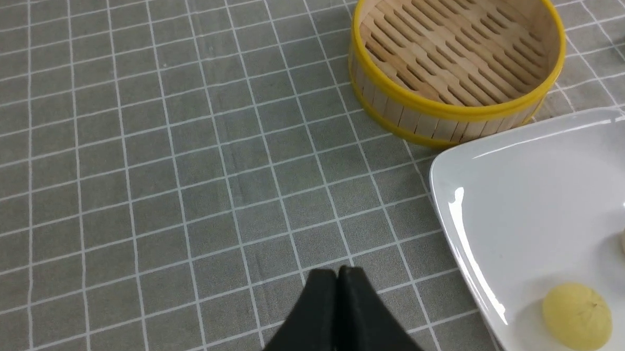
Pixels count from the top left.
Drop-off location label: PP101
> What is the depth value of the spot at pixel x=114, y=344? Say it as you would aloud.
Sixteen inches.
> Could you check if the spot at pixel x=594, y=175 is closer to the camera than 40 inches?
Yes.
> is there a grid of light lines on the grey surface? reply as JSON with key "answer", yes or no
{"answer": "yes"}
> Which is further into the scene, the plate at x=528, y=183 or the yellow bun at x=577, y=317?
The plate.
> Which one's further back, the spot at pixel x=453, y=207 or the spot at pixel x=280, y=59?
The spot at pixel x=280, y=59.
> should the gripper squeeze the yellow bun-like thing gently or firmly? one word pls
Gently
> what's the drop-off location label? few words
Drop-off label is PP101
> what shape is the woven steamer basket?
The steamer basket is round.
